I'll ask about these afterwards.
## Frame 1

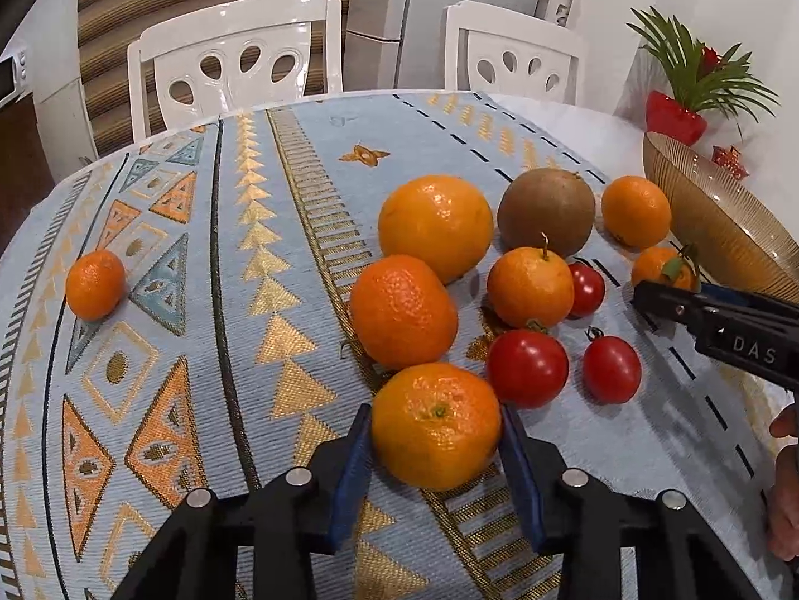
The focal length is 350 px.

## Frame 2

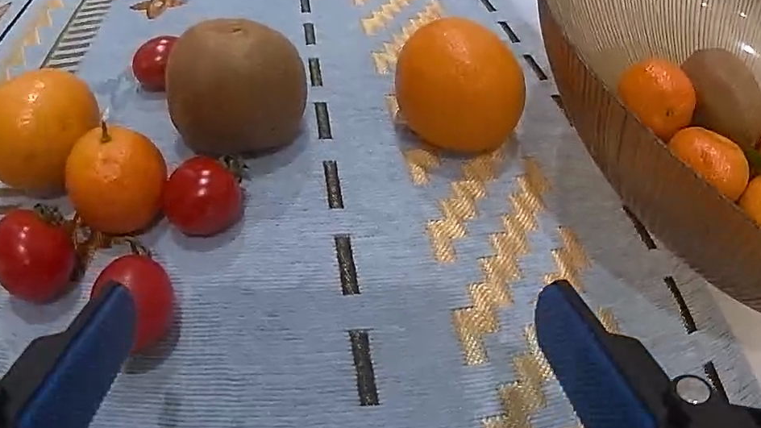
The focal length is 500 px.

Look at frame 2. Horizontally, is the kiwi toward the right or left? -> left
